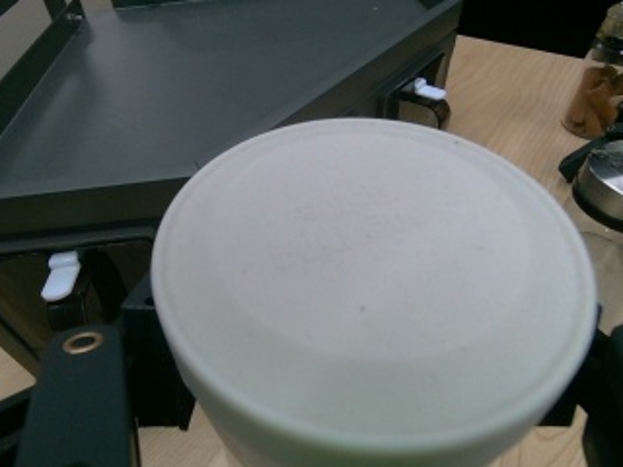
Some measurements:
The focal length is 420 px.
Judging by depth only, is the flat white lid located at (370, 283) nearer to the viewer than point (536, 158)? (Y/N)
Y
I'd like the distance from the camera to point (361, 325). Report lengths in centimeters. No need to be exact. Leave out the unit.
7
Looking at this photo, what's the depth of point (71, 388), in centimeters? No need to be exact. Leave out the unit.
6
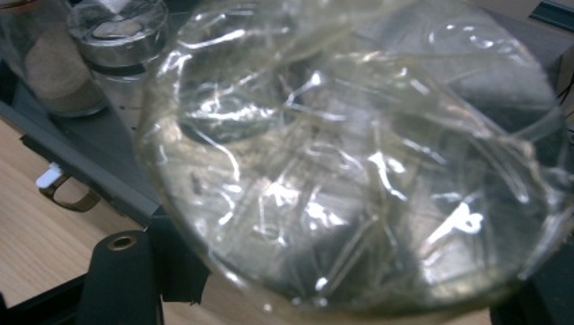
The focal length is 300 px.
Judging by depth only, is point (33, 271) nearer to the viewer than point (33, 132)? (Y/N)
N
I'd like the distance from the camera to point (18, 48). Report lengths in centimeters. No need to be exact. Leave out the unit.
19
Looking at this photo, what's the depth of point (41, 102), in centimeters? No need to be exact. Leave out the unit.
23
